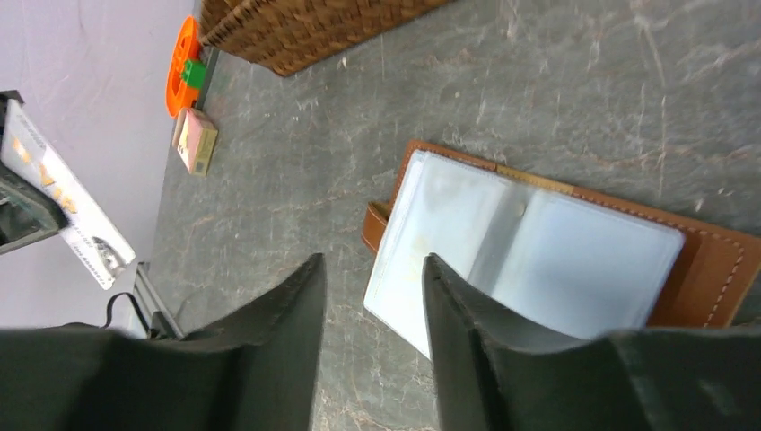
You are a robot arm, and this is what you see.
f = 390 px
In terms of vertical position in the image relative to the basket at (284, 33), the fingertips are further down.
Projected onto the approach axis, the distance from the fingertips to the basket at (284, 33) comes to 20.1 centimeters.
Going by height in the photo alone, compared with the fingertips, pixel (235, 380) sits lower.
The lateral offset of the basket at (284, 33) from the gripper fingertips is 6.8 centimeters left.
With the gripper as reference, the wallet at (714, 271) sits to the right.
